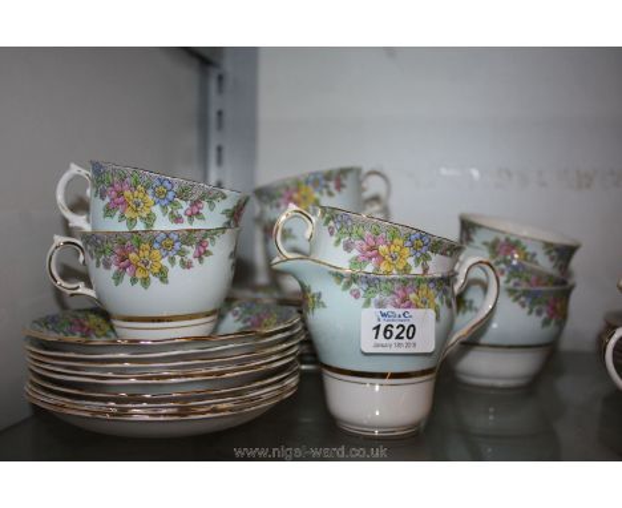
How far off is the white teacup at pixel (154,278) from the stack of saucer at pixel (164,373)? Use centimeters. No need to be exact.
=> 5
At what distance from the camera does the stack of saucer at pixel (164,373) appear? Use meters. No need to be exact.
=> 0.49
